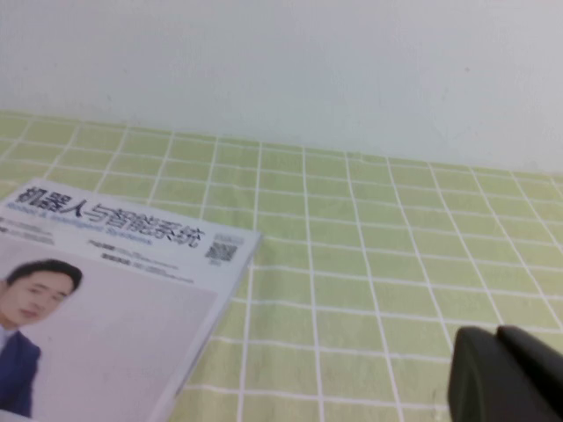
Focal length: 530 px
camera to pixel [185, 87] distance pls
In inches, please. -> 22.2
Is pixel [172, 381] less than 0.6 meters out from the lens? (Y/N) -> Y
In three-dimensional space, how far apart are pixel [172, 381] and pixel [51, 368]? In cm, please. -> 7.0
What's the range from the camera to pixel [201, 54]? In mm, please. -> 541
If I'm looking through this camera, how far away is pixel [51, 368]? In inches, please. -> 12.3
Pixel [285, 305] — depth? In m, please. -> 0.388
